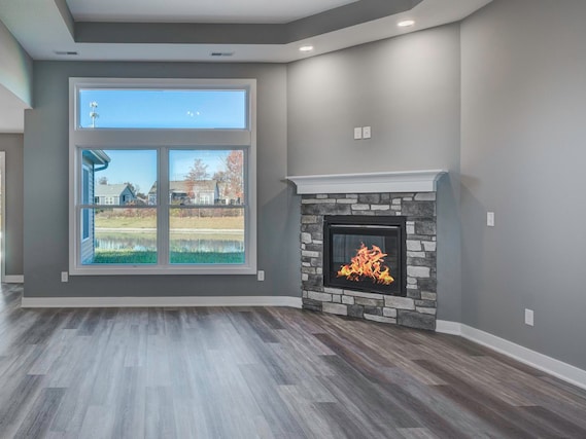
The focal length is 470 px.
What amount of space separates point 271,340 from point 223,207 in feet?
6.94

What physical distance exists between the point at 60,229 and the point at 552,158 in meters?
5.20

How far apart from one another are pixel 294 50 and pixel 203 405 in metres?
3.86

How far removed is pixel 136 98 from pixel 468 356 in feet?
15.0

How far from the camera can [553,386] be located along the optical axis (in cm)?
311

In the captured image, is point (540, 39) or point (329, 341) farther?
point (329, 341)

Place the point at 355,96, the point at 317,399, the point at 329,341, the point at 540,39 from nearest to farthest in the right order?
the point at 317,399, the point at 540,39, the point at 329,341, the point at 355,96

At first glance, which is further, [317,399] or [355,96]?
[355,96]

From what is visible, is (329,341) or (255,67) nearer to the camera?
(329,341)

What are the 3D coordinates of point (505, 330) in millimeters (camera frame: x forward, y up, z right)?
(3844, -914, 1744)

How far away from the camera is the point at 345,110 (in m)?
5.14

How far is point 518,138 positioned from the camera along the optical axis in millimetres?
3691

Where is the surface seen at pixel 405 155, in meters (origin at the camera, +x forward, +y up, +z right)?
(4.75, 0.65, 1.14)

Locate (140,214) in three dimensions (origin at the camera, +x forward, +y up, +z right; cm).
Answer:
(574, 6, -186)

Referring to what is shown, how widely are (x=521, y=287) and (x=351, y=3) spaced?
2994 millimetres

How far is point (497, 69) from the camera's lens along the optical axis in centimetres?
391

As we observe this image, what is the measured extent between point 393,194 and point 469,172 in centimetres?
79

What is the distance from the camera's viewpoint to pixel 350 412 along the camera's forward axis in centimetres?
267

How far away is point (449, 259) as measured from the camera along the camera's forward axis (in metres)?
4.51

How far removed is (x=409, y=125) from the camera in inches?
185

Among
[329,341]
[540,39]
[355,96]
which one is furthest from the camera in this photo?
[355,96]

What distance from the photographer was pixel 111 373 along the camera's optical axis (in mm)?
3324

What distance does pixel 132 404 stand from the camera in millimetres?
2789
